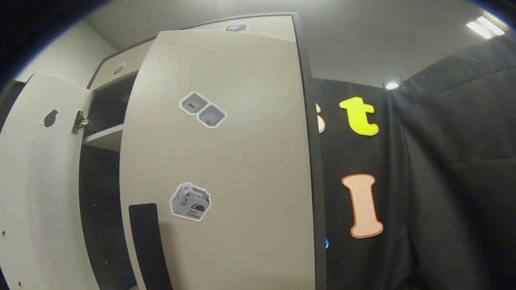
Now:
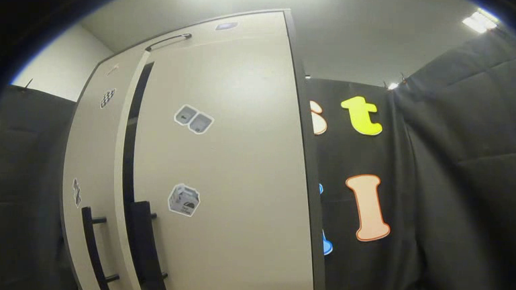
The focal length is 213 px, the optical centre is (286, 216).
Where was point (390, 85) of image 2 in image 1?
[388, 86]
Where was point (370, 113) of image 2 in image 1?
[368, 114]
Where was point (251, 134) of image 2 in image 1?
[263, 140]
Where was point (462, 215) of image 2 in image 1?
[454, 215]
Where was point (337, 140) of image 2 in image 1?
[335, 140]
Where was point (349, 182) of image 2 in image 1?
[345, 180]
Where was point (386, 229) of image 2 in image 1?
[380, 227]
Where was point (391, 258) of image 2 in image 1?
[384, 255]
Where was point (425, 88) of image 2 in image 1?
[422, 91]
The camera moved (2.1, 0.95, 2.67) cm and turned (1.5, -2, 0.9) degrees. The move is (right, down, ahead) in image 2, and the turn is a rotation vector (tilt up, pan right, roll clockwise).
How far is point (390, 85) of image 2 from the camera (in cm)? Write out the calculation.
Same point in image 1: (388, 86)
Lens distortion: too large to triangulate
Estimated depth ≈ 95.4 cm
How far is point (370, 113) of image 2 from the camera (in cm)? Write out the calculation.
Same point in image 1: (368, 114)
Lens distortion: too large to triangulate
Estimated depth ≈ 94.6 cm
